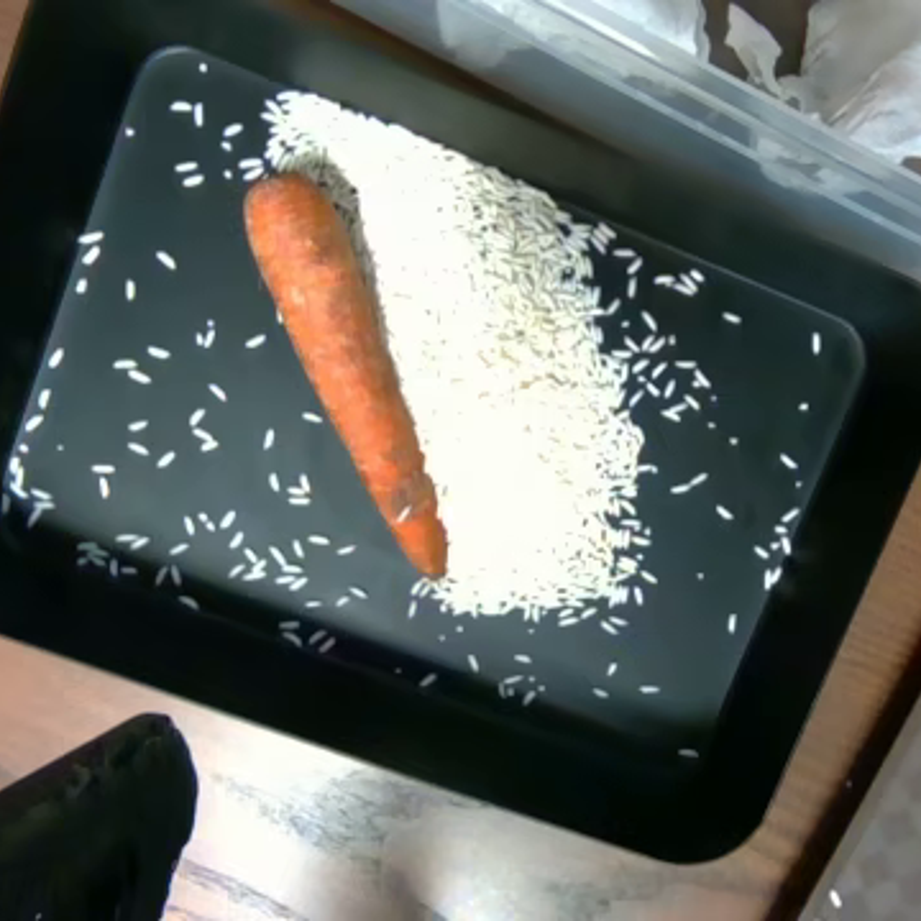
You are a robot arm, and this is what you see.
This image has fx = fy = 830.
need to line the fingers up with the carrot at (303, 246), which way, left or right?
left
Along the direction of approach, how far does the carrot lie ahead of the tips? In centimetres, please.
17 cm
